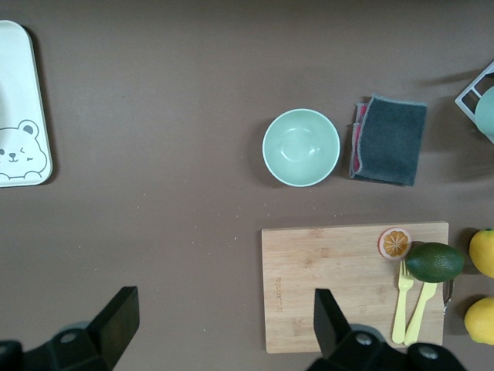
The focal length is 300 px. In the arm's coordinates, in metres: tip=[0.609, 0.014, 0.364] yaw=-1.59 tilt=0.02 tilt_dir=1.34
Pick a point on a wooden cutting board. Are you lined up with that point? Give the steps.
Wooden cutting board: pixel (338, 259)
Going straight down, the gripper lands at: (243, 197)
Gap right in the image ≈ 0.166 m
Gap up in the image ≈ -0.110 m
Image right, in the arm's axes = (cos(yaw), sin(yaw)) = (cos(-1.59), sin(-1.59)) = (-0.019, -1.000)
Image up, in the arm's axes = (-sin(yaw), cos(yaw)) = (1.000, -0.019)
Move = gap right × image right + gap up × image up = 0.166 × (-0.019, -1.000) + (-0.110) × (1.000, -0.019) = (-0.113, -0.164) m
Target = tip + move = (0.609, 0.014) + (-0.113, -0.164) = (0.496, -0.150) m
Distance to move = √((-0.113)² + (-0.164)²) = 0.199 m
Lined up (within 0.02 m)? 0.199 ≥ 0.02, so no
